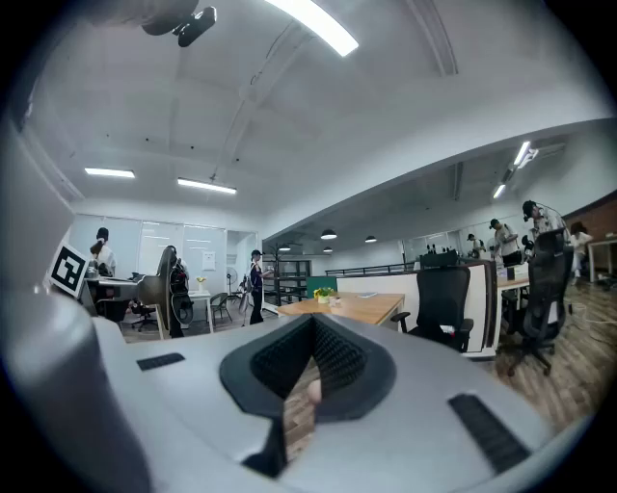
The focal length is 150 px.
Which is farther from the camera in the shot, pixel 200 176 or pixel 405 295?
pixel 200 176

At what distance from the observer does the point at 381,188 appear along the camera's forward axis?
5.980 feet

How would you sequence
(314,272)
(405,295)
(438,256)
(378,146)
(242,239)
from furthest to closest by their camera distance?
1. (314,272)
2. (242,239)
3. (378,146)
4. (405,295)
5. (438,256)

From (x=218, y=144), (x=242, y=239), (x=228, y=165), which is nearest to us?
(x=218, y=144)

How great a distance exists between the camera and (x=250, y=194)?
171.56 inches

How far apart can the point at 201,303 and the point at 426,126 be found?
520.4cm

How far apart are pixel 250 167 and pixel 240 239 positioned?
2.304 m

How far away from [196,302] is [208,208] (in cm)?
250.0

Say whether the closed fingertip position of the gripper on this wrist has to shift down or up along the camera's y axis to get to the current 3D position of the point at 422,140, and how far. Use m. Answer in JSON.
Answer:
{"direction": "up", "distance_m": 1.290}

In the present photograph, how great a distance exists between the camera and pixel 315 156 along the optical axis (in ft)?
9.057

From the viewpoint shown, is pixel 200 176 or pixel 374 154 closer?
pixel 374 154

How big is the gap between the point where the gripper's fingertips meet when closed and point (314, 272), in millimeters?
5756

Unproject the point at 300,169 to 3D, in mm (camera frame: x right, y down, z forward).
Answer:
(-273, -1681, 3144)

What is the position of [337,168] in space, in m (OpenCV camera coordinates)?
(0.443, -1.266, 2.319)

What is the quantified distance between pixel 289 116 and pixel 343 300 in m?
3.138

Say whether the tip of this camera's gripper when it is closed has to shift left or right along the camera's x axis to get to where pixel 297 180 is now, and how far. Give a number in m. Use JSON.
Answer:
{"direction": "left", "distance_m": 0.333}

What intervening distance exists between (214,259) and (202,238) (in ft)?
2.094

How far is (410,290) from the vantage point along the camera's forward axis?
1344 mm

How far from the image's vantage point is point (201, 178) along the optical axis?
326.6cm

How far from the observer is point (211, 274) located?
3.216m

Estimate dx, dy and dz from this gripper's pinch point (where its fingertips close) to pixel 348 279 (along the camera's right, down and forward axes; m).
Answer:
(0.511, 0.464, 1.837)

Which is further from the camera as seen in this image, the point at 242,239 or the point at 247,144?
the point at 242,239

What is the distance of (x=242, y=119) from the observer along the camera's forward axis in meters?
2.066

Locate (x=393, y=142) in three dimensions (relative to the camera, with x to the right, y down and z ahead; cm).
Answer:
(109.2, -133.4, 156.7)

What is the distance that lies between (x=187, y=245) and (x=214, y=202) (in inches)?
55.14

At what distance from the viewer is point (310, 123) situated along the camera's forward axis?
235.8 cm

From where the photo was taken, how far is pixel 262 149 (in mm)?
2851
